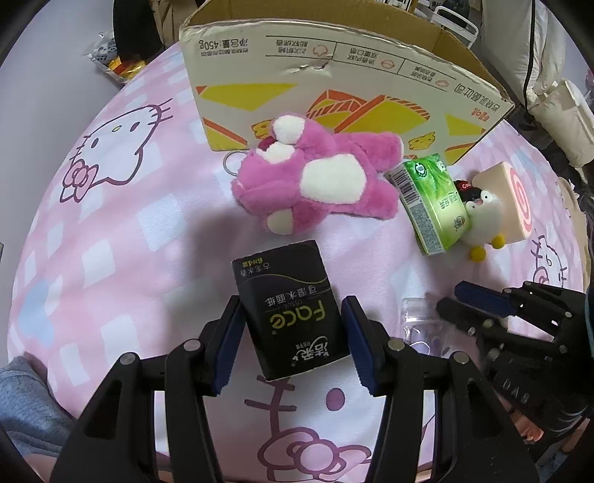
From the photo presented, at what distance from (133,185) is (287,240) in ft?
0.469

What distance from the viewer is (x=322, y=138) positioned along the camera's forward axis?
0.128m

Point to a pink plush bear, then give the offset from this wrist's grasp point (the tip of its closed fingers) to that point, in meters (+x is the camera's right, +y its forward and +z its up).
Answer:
(316,182), offset (0.014, 0.005, 0.071)

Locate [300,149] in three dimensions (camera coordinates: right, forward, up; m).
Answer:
(0.004, 0.130, 0.055)

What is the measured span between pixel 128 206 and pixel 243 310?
0.447 ft

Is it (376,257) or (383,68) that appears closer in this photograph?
(383,68)

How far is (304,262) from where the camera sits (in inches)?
4.44

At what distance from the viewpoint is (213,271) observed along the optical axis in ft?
0.481

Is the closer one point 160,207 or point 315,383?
point 315,383

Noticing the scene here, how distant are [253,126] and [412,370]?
16.6cm

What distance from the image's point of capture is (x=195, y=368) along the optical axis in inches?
2.66

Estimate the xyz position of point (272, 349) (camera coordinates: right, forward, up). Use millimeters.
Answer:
(-10, 99, -50)

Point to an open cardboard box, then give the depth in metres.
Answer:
(334, 74), 0.104 metres

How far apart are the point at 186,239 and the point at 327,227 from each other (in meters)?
0.102

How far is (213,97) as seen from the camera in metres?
0.115

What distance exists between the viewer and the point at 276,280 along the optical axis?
108mm

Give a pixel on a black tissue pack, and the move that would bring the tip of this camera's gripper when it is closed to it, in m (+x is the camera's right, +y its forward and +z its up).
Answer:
[289,308], offset (-0.002, -0.026, 0.004)

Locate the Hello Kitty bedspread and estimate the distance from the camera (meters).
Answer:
(111, 223), 0.147 meters

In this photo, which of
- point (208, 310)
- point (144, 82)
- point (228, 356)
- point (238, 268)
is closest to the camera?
point (228, 356)

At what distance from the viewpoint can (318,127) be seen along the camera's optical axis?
127 millimetres

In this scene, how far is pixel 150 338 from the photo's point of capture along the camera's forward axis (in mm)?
124
